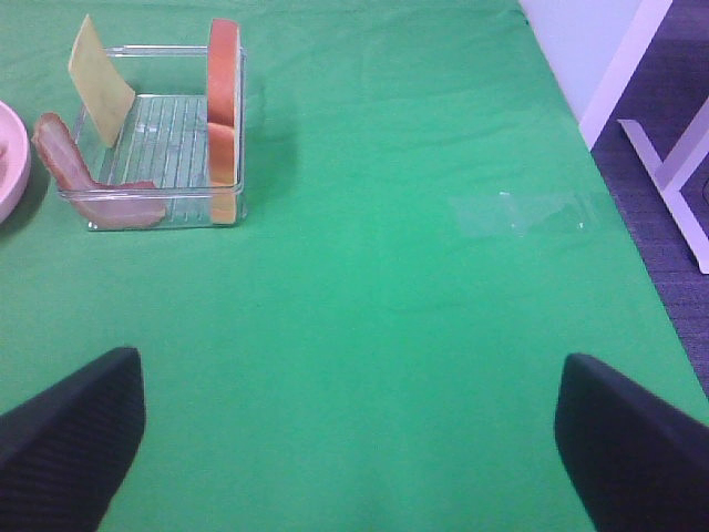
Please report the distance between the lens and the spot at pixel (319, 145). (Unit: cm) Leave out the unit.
51.6
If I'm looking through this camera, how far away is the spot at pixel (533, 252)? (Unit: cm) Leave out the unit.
44.7
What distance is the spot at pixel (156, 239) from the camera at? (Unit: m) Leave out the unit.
0.435
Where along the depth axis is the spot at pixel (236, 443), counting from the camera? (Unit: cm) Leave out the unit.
34.0
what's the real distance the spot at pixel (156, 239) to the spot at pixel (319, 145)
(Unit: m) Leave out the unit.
0.171
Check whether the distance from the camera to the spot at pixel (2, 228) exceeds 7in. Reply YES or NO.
YES.
